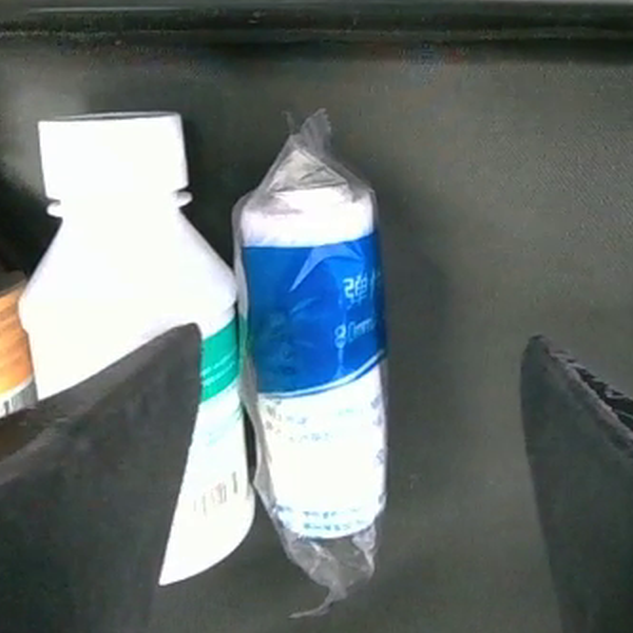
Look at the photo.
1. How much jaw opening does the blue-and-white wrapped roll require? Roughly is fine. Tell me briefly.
The blue-and-white wrapped roll: about 32mm.
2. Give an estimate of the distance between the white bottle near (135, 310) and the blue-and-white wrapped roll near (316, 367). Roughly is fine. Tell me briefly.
It comes to 41mm.
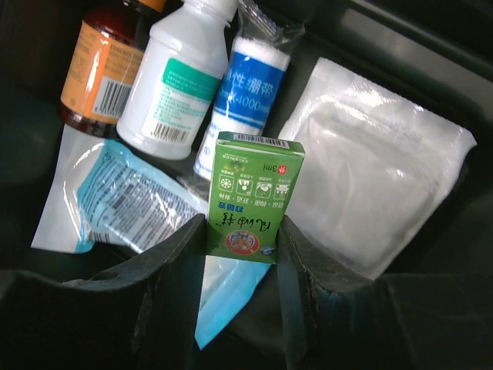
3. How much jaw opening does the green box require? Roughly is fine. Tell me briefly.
The green box: about 33mm.
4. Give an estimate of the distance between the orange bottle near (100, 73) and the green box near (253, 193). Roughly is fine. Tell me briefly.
It comes to 117mm.
